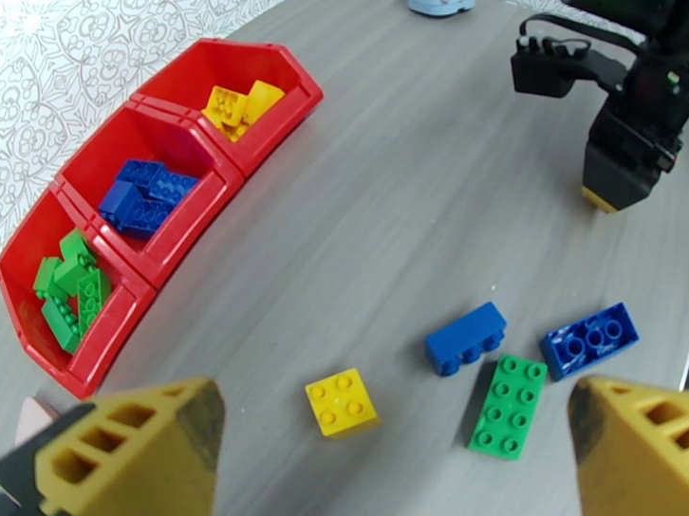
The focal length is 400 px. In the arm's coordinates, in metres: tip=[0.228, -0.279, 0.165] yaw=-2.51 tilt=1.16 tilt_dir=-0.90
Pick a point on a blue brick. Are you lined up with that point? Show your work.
Blue brick: at (473, 334)
Going straight down, the gripper lands at: (411, 452)
Offset right in the image ≈ 0.039 m
Offset up in the image ≈ 0.067 m
Image right, in the arm's axes = (cos(yaw), sin(yaw)) = (cos(-2.51), sin(-2.51)) = (-0.807, -0.590)
Image up, in the arm's axes = (-sin(yaw), cos(yaw)) = (0.590, -0.807)
Move = offset right × image right + offset up × image up = 0.039 × (-0.807, -0.590) + 0.067 × (0.590, -0.807) = (0.008, -0.077) m
Target = tip + move = (0.228, -0.279) + (0.008, -0.077) = (0.236, -0.356) m
Length of the move = √(0.008² + (-0.077)²) = 0.077 m
Lined up (within 0.02 m)? 0.077 ≥ 0.02, so no
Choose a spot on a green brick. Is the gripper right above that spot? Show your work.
Green brick: at (502, 429)
Going straight down, the gripper lands at: (411, 452)
Offset right in the image ≈ 0.055 m
Offset up in the image ≈ 0.008 m
Image right, in the arm's axes = (cos(yaw), sin(yaw)) = (cos(-2.51), sin(-2.51)) = (-0.807, -0.590)
Image up, in the arm's axes = (-sin(yaw), cos(yaw)) = (0.590, -0.807)
Move = offset right × image right + offset up × image up = 0.055 × (-0.807, -0.590) + 0.008 × (0.590, -0.807) = (-0.040, -0.039) m
Target = tip + move = (0.228, -0.279) + (-0.040, -0.039) = (0.188, -0.318) m
Length of the move = √((-0.040)² + (-0.039)²) = 0.056 m
Lined up (within 0.02 m)? 0.056 ≥ 0.02, so no
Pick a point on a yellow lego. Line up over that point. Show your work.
Yellow lego: at (339, 398)
Going straight down, the gripper lands at: (411, 452)
Offset right in the image ≈ -0.039 m
Offset up in the image ≈ 0.028 m
Image right, in the arm's axes = (cos(yaw), sin(yaw)) = (cos(-2.51), sin(-2.51)) = (-0.807, -0.590)
Image up, in the arm's axes = (-sin(yaw), cos(yaw)) = (0.590, -0.807)
Move = offset right × image right + offset up × image up = -0.039 × (-0.807, -0.590) + 0.028 × (0.590, -0.807) = (0.048, 0.000) m
Target = tip + move = (0.228, -0.279) + (0.048, 0.000) = (0.276, -0.279) m
Length of the move = √(0.048² + 0.000²) = 0.048 m
Lined up already (within 0.02 m)? 0.048 ≥ 0.02, so no
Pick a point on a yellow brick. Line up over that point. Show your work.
Yellow brick: at (262, 96)
Going straight down, the gripper lands at: (411, 452)
Offset right in the image ≈ -0.132 m
Offset up in the image ≈ 0.294 m
Image right, in the arm's axes = (cos(yaw), sin(yaw)) = (cos(-2.51), sin(-2.51)) = (-0.807, -0.590)
Image up, in the arm's axes = (-sin(yaw), cos(yaw)) = (0.590, -0.807)
Move = offset right × image right + offset up × image up = -0.132 × (-0.807, -0.590) + 0.294 × (0.590, -0.807) = (0.280, -0.159) m
Target = tip + move = (0.228, -0.279) + (0.280, -0.159) = (0.508, -0.438) m
Length of the move = √(0.280² + (-0.159)²) = 0.322 m
Lined up already (within 0.02 m)? 0.322 ≥ 0.02, so no
